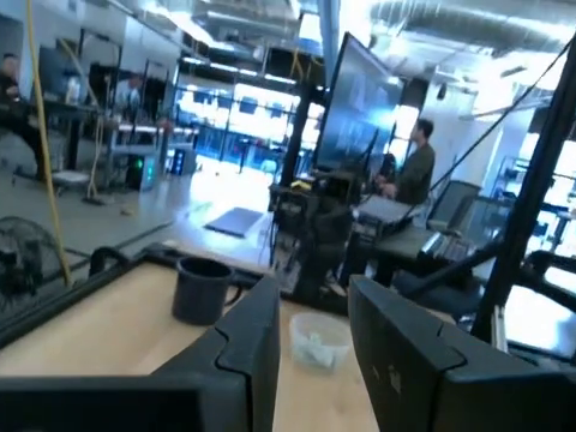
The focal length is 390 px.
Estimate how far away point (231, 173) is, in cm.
531.4
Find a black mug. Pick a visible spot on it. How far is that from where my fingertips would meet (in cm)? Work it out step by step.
Where the fingertips would meet: at (311, 288), depth ≈ 11.0 cm
Black mug: at (198, 307), depth ≈ 63.7 cm
Ahead = object depth − fingertip depth = 63.7 − 11.0 = 52.7 cm
Right of the fingertips ≈ -13.6 cm
Down from the fingertips ≈ 12.4 cm
Distance = √(ahead² + right² + down²) = √(52.7² + (-13.6)² + 12.4²) = 55.8 cm
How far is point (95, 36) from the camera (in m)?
4.678
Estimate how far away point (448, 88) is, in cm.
519.8
